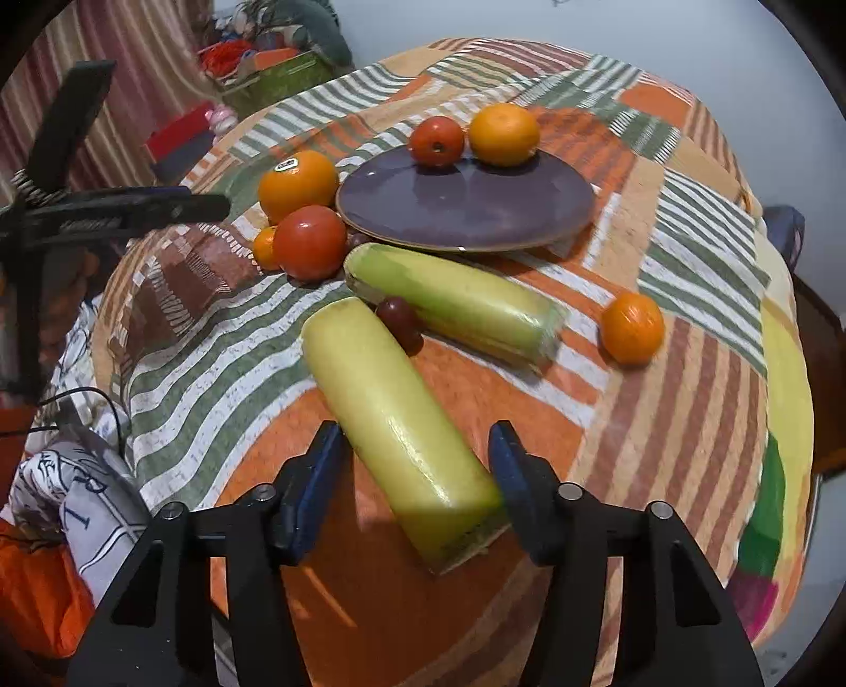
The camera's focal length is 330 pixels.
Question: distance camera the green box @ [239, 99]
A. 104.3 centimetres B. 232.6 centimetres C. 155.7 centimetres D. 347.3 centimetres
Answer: A. 104.3 centimetres

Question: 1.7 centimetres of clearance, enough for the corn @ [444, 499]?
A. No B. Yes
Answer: A. No

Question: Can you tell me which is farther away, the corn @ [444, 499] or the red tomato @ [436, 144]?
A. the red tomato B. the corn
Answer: A. the red tomato

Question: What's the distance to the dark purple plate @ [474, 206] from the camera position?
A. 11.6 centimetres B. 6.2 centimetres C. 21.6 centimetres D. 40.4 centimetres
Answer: C. 21.6 centimetres

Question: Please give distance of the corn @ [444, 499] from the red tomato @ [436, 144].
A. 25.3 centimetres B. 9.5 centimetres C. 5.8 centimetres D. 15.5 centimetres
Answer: A. 25.3 centimetres

